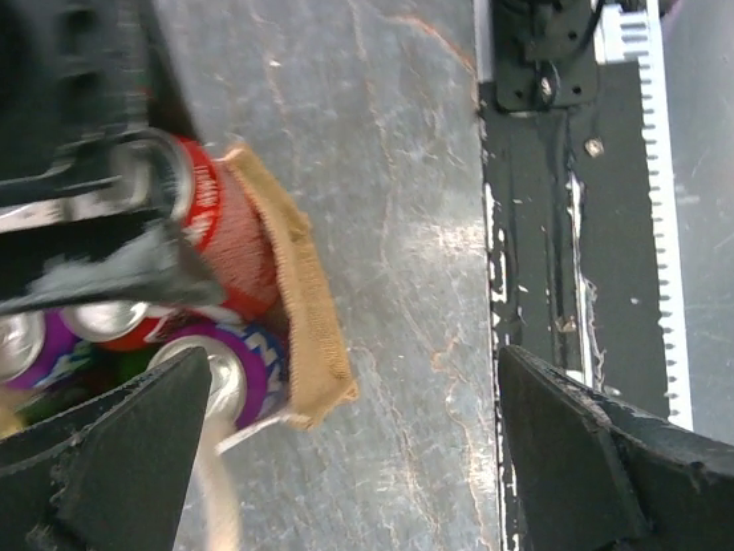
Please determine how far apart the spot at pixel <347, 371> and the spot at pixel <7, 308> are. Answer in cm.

25.7 centimeters

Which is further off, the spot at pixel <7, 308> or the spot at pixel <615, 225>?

The spot at pixel <615, 225>

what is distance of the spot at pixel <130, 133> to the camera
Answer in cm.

12.5 centimeters

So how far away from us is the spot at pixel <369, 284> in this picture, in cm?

37.5 centimeters

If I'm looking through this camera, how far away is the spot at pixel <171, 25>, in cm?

41.2 centimeters

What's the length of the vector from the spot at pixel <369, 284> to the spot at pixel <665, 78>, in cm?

25.4 centimeters

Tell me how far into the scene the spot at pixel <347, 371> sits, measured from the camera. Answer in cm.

36.5 centimeters

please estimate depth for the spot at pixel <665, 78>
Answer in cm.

36.8 centimeters

